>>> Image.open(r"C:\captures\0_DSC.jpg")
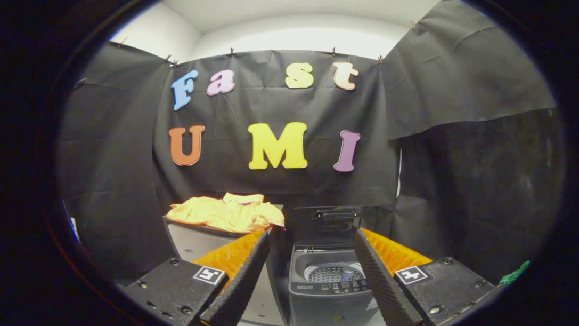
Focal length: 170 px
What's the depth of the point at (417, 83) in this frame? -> 57.2 cm
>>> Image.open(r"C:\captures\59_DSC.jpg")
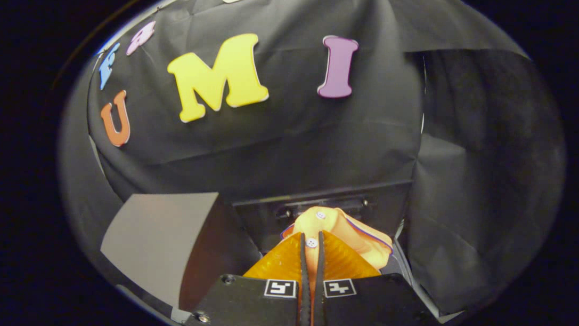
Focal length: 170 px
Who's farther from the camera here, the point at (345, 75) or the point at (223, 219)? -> The point at (345, 75)
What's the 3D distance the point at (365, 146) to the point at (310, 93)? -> 33.3 cm
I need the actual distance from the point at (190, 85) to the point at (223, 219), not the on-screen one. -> 54.0 cm
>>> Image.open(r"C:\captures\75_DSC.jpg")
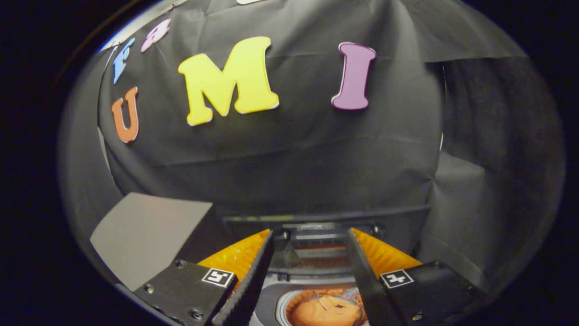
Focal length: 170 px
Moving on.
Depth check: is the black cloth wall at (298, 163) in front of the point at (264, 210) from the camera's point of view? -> Yes
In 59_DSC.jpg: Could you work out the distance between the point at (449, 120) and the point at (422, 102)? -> 13.7 cm
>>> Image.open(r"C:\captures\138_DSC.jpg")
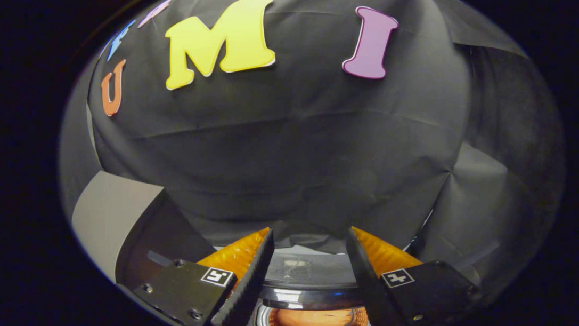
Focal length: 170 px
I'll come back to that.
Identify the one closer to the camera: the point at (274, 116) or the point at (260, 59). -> The point at (260, 59)
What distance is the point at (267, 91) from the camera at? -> 43.5 cm
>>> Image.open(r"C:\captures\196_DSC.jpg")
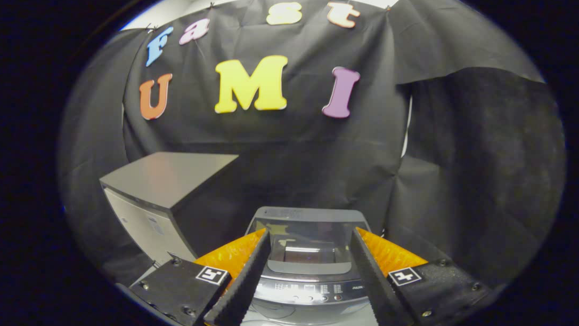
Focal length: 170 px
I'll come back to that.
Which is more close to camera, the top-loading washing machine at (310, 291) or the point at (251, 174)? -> The top-loading washing machine at (310, 291)
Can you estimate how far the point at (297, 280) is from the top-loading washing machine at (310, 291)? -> 4.6 cm
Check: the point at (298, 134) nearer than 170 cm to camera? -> Yes
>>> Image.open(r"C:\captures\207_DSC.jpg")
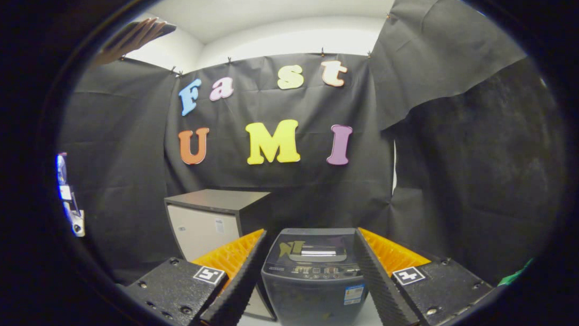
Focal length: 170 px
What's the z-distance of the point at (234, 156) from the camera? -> 116.8 cm
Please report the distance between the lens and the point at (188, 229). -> 53.6 cm
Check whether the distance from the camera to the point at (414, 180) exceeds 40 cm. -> Yes
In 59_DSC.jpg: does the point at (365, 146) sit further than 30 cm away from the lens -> Yes
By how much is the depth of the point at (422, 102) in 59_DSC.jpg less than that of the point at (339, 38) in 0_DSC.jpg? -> 52.2 cm
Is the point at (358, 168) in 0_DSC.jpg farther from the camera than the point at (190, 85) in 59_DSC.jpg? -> Yes
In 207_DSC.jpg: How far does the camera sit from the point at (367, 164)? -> 100.6 cm
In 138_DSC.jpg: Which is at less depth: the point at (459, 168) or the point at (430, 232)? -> The point at (459, 168)
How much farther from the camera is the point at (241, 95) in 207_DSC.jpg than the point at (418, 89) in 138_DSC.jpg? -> 81.5 cm
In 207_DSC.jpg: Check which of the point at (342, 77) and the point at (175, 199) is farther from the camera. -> The point at (342, 77)
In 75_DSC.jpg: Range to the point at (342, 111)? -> 54.1 cm
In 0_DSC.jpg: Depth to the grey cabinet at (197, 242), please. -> 42.6 cm
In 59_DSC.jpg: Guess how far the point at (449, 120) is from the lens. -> 38.8 cm
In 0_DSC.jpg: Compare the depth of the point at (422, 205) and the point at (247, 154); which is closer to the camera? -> The point at (422, 205)
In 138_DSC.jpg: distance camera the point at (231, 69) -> 38.5 cm
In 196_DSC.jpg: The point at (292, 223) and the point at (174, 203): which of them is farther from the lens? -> The point at (292, 223)
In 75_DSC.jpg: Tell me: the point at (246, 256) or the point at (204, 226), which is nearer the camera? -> The point at (246, 256)
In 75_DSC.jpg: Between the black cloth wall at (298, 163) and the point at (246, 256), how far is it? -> 56.2 cm
